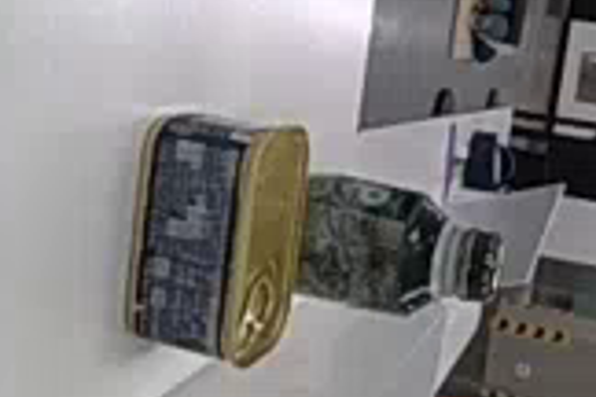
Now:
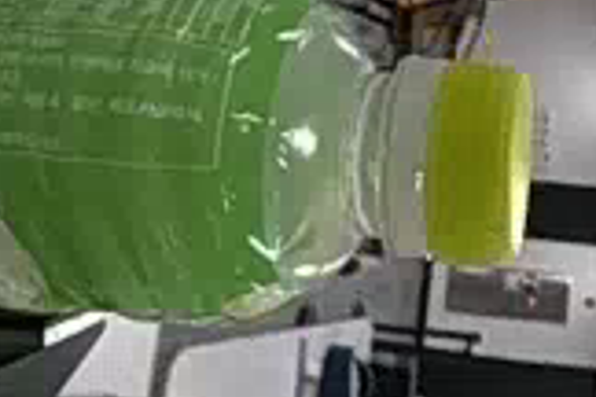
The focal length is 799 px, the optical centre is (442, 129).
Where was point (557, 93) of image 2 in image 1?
out of view
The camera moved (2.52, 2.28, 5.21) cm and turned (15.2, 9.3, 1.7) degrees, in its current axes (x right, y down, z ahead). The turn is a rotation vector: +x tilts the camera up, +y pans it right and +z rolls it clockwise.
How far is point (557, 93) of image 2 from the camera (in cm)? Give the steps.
Match in image 1: out of view, so can't triangulate
Depth by eye ≈ 795.1 cm
